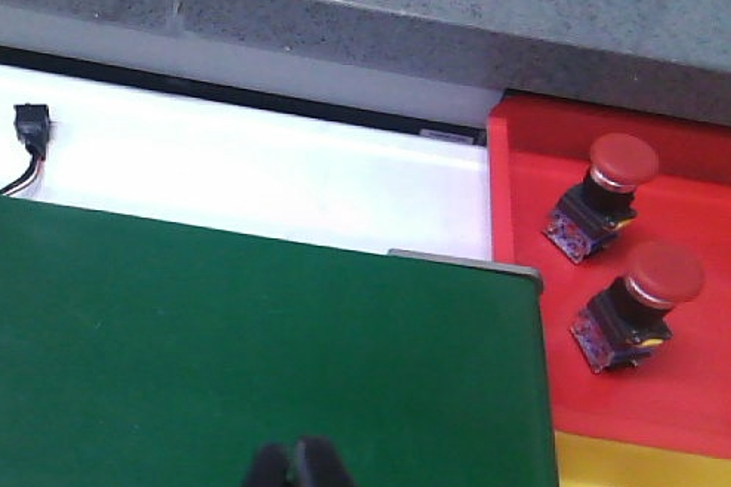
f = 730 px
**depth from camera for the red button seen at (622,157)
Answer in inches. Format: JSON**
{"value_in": 16.1}

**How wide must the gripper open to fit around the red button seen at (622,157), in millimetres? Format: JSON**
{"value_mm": 36}

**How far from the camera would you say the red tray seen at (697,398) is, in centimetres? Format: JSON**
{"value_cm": 40.9}

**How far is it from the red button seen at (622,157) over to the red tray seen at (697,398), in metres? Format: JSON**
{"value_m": 0.141}

